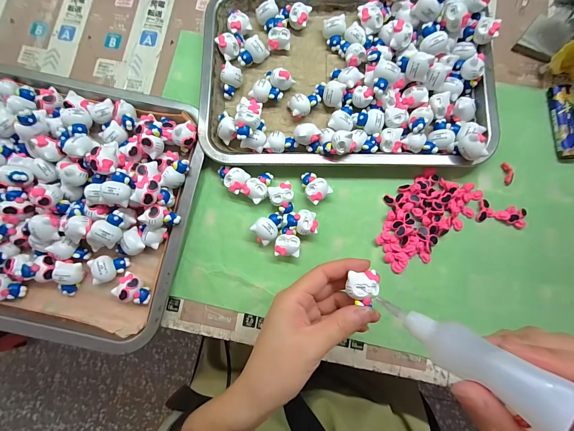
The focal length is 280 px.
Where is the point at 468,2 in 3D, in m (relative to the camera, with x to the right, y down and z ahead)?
(0.185, -0.218, 0.282)

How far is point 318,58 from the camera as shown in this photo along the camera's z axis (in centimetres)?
32.0

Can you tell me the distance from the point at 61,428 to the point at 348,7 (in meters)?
1.471

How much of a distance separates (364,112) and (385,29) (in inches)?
3.85

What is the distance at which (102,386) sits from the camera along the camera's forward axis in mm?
1001

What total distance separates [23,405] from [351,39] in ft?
5.005

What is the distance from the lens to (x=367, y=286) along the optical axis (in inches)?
8.16

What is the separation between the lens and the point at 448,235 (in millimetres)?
286

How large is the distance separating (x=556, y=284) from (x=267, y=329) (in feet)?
0.970

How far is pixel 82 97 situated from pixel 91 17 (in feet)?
0.416

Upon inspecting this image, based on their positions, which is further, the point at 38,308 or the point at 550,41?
the point at 550,41

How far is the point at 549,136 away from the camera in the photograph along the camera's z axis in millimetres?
298

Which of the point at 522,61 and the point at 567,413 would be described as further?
the point at 522,61

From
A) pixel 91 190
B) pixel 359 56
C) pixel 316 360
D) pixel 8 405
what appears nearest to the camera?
pixel 316 360

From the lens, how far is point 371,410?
1.118 feet

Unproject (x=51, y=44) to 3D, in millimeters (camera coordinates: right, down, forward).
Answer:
(-289, -209, 338)

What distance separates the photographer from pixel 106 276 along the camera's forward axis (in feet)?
0.894

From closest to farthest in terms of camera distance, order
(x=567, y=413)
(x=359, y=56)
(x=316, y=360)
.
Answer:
(x=567, y=413)
(x=316, y=360)
(x=359, y=56)

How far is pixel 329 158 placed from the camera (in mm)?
288

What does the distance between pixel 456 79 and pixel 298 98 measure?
6.58 inches

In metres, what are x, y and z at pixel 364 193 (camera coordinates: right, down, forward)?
(0.084, -0.024, 0.297)

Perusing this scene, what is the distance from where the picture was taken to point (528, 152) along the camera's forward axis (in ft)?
0.985

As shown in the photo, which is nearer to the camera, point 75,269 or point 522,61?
point 75,269
